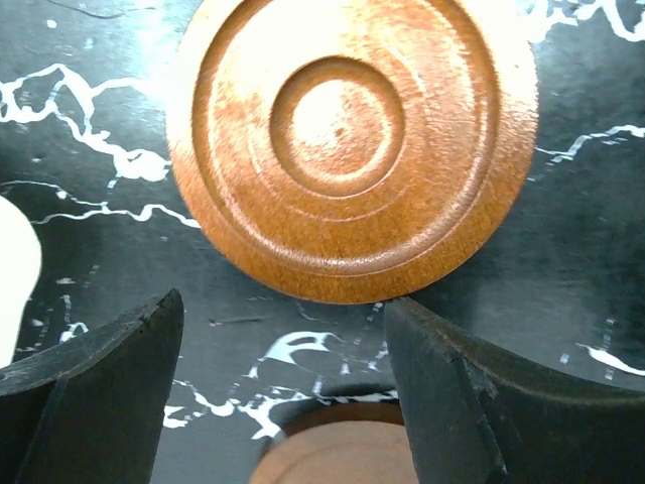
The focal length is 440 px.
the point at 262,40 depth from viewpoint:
12.9 centimetres
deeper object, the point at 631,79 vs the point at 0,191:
the point at 0,191
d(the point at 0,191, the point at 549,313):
21.1 centimetres
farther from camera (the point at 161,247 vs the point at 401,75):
the point at 161,247
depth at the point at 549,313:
14.6 centimetres
